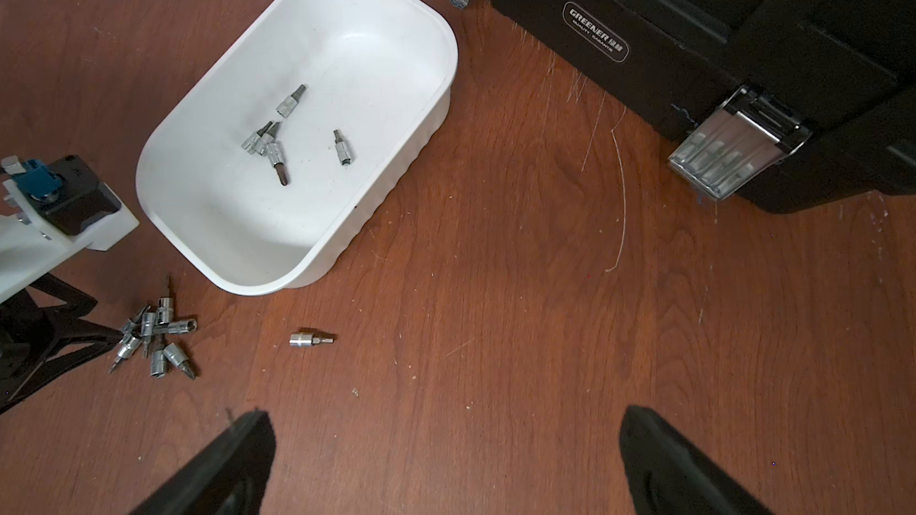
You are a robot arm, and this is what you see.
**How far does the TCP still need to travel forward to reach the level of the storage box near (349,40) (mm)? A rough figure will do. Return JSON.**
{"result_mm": 333}

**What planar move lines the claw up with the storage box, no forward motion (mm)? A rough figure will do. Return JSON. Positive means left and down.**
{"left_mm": 103, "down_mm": -75}

